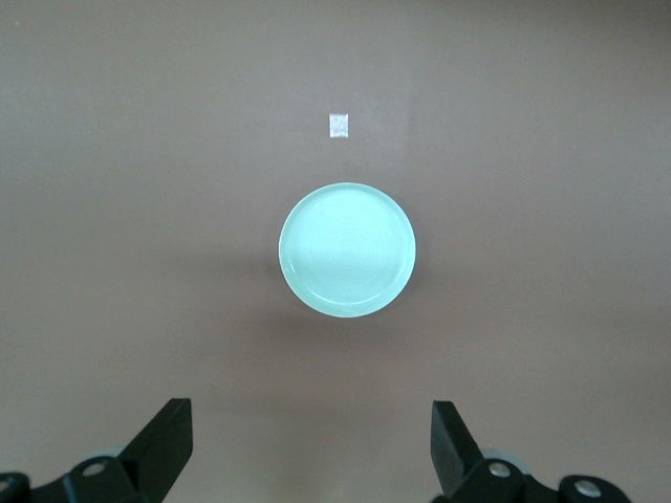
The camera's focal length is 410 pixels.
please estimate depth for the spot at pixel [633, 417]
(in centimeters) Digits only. 61.2
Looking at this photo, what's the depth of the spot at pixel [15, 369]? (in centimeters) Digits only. 59.5
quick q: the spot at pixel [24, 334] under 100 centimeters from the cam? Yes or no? yes
